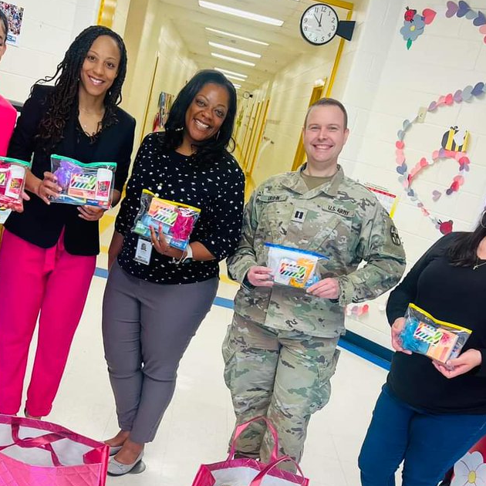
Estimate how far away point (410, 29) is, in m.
5.012
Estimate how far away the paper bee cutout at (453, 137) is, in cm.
476.2
